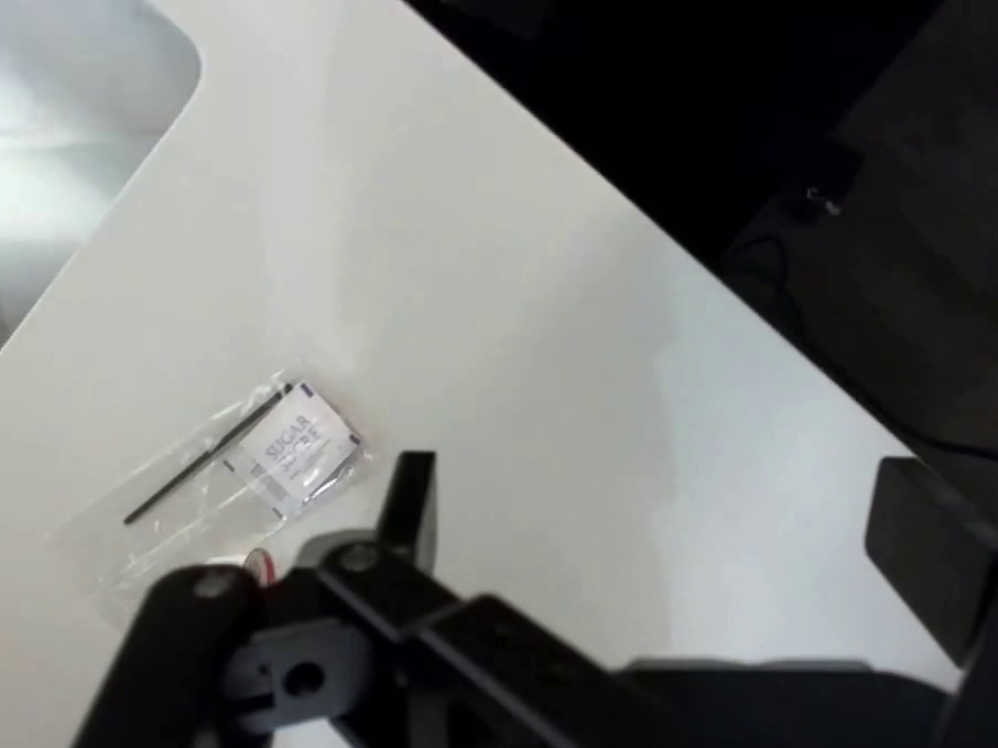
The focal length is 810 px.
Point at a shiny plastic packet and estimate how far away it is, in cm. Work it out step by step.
Position in the image: (271, 455)
Edge pixels: (175, 443), (248, 552)
Size in the image = √((248 − 175)² + (552 − 443)²) = 131 px
True size ≈ 7.0 cm
Distance = focal length × true size ÷ size in the image = 810 × 7.0 ÷ 131 = 43.3 cm
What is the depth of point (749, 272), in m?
1.286
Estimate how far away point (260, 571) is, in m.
0.430
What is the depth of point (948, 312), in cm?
128.0
